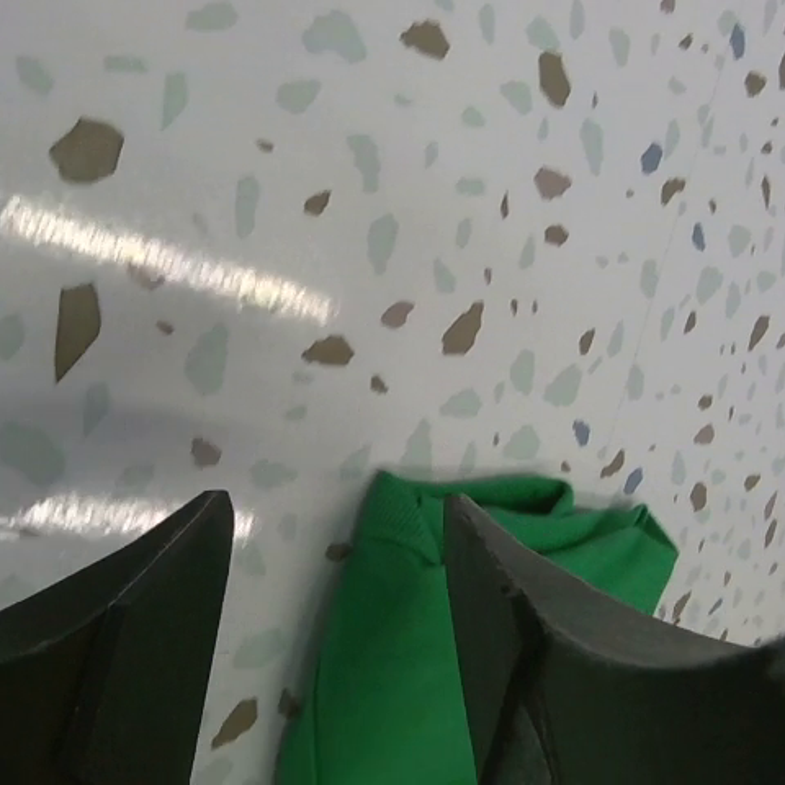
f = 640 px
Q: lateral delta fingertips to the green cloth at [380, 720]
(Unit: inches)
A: right: 0.5
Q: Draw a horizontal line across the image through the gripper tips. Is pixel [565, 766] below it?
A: yes
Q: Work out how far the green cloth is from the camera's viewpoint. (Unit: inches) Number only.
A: 8.6
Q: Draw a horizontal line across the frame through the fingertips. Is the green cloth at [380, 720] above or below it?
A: below
